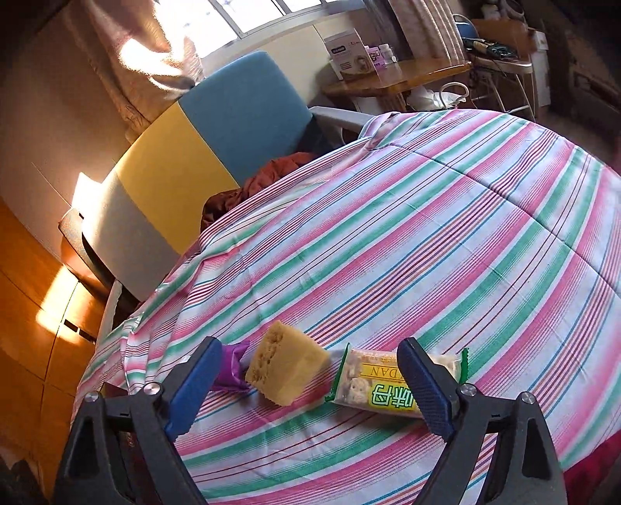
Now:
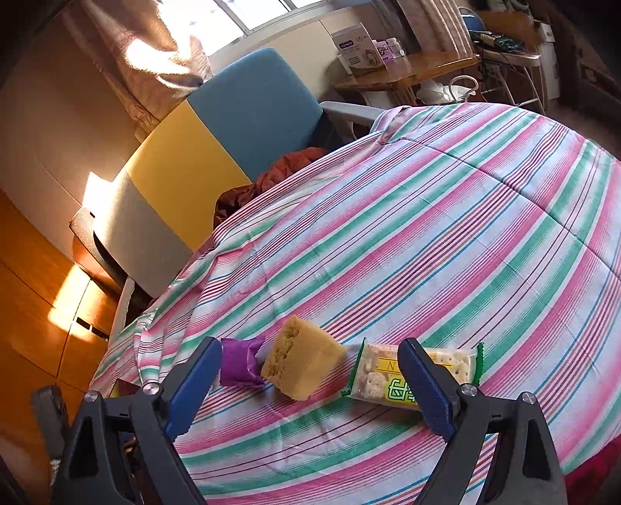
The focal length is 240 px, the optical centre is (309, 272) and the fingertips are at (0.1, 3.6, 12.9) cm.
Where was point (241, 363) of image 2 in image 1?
[225, 368]
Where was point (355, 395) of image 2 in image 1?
[339, 400]
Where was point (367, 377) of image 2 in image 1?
[350, 382]
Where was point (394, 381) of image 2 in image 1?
[378, 387]
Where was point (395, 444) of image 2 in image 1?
[379, 450]
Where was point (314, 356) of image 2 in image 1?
[298, 362]
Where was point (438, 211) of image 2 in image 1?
[424, 217]
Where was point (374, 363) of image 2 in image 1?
[358, 368]
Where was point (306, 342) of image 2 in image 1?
[290, 348]
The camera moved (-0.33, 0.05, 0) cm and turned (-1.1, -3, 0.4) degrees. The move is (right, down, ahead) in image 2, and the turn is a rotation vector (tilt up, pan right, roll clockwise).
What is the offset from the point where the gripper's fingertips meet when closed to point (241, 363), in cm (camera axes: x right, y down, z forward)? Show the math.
Match in image 1: (225, 368)
Lens distortion: too large to triangulate
Depth by eye: about 22.5 cm
Right of the camera: about -6.9 cm
Down from the camera: about 9.4 cm
From the fingertips = (right, down, depth) - fingertips = (-6.9, 9.4, 22.5) - (0.1, 3.6, 12.9) = (-7.0, 5.8, 9.6) cm
Is that point where the fingertips would close? no
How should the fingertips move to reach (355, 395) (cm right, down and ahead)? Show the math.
Match in image 1: (339, 400)
Lens distortion: too large to triangulate
Depth by eye: about 16.3 cm
Right of the camera: about 3.5 cm
Down from the camera: about 9.4 cm
From the fingertips = (right, down, depth) - fingertips = (3.5, 9.4, 16.3) - (0.1, 3.6, 12.9) = (3.4, 5.8, 3.4) cm
Is that point where the fingertips would close? no
